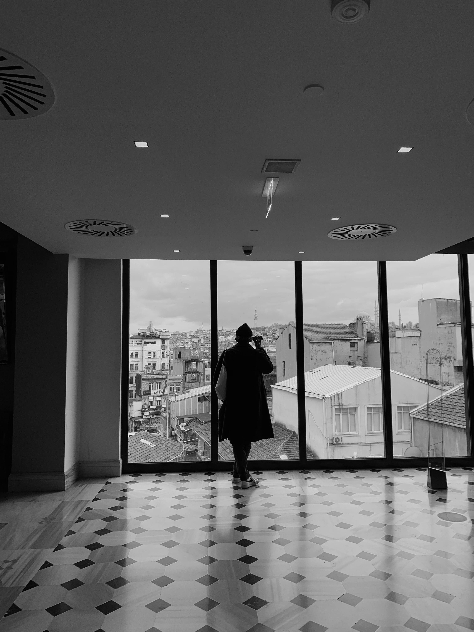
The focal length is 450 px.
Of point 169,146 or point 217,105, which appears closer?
point 217,105

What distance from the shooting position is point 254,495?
16.5 feet

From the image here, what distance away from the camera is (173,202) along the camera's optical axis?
3.62m

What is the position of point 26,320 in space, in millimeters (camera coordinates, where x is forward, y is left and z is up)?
(5371, 2509, -59)

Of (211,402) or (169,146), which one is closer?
(169,146)

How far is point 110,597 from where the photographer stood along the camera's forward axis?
116 inches

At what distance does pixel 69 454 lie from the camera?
18.0 feet

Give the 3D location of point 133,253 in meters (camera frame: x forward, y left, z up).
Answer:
(5.43, 1.25, 0.75)

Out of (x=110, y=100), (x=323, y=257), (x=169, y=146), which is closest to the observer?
(x=110, y=100)

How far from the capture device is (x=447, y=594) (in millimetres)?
2969

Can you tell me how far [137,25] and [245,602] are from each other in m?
3.17

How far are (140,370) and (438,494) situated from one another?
3975mm

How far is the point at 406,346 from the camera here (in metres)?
6.44

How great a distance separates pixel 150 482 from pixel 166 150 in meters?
4.23

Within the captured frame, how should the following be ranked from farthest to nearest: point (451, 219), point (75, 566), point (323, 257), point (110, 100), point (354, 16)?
point (323, 257) > point (451, 219) > point (75, 566) > point (110, 100) > point (354, 16)

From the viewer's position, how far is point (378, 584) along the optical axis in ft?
10.2

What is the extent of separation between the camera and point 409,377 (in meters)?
6.39

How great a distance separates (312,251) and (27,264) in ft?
11.3

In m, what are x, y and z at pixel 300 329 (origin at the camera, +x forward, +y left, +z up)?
(6.38, -0.90, -0.20)

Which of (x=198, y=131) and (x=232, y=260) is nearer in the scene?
(x=198, y=131)

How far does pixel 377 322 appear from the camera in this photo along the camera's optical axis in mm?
6434

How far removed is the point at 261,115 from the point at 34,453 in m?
4.68

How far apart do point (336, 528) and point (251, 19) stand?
3.96 metres
